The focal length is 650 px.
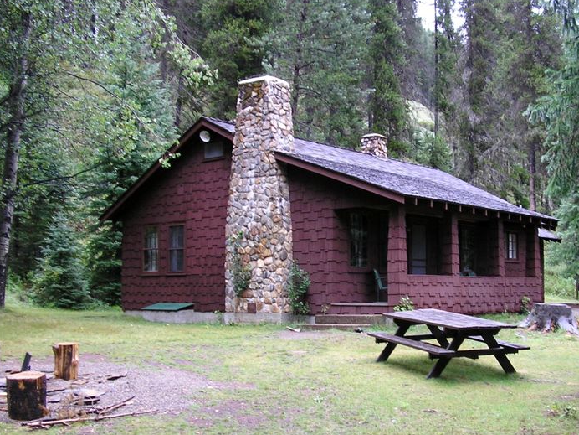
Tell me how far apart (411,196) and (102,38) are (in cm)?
749

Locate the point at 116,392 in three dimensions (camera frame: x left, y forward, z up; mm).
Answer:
(1879, 7062, -1903)

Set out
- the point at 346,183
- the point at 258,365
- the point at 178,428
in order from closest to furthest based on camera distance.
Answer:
1. the point at 178,428
2. the point at 258,365
3. the point at 346,183

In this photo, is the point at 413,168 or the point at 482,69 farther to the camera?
the point at 482,69

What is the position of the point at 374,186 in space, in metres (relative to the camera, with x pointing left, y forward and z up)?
(-1.80, 13.61, 0.66)

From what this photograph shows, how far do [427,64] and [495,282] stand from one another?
31.7 metres

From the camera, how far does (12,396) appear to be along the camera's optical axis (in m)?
5.88

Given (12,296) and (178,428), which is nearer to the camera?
(178,428)

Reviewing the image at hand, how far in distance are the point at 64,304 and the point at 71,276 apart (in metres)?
1.00

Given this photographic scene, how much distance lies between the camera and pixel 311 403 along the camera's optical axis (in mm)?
6909

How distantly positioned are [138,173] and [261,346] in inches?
487

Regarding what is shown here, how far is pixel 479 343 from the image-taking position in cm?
1126

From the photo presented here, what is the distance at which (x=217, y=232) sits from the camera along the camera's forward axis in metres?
17.1

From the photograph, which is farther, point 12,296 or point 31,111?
point 12,296

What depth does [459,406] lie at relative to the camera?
22.8ft

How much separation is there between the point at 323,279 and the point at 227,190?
3.75 m

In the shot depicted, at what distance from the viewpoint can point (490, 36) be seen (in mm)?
35115

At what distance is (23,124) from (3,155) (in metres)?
2.46

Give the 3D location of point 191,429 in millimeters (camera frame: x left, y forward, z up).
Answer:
(880, 5801, -1897)

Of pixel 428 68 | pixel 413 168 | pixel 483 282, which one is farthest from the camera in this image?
pixel 428 68

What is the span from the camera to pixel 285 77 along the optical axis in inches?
1108

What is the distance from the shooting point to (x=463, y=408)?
6.88 m

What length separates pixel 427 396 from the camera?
737 cm
